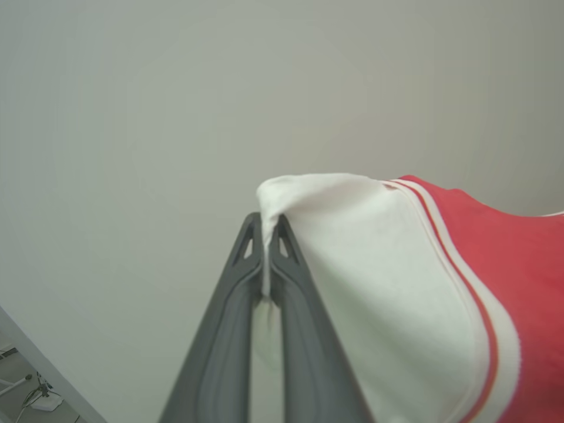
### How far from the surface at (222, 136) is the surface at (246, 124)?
About 33 mm

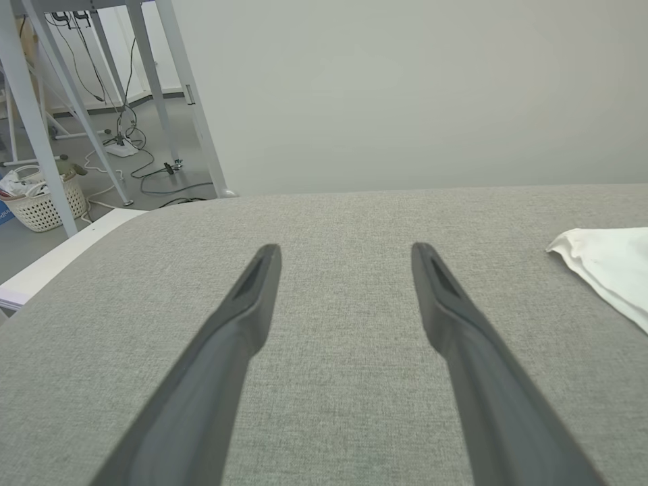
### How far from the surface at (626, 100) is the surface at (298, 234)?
About 553 mm

